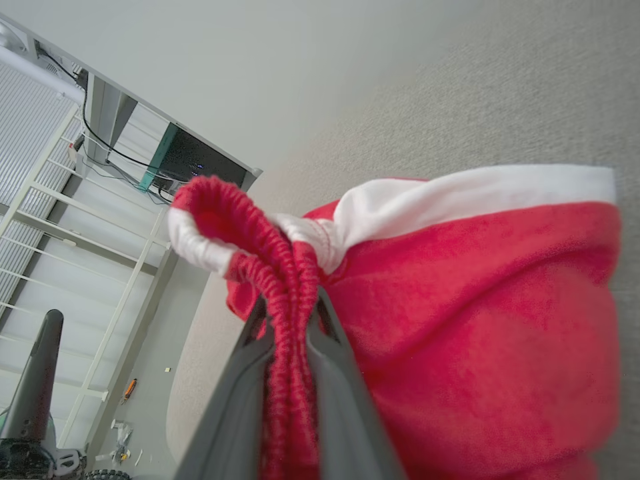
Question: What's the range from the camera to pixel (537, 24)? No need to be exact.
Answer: It's roughly 0.24 m from the lens.

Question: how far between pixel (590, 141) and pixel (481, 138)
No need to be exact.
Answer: Best guess: 0.06 m.

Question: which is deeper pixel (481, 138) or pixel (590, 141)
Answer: pixel (481, 138)

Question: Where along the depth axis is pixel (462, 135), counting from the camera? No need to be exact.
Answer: Its depth is about 0.23 m.

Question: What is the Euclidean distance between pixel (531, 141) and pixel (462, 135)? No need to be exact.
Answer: Best guess: 0.05 m.

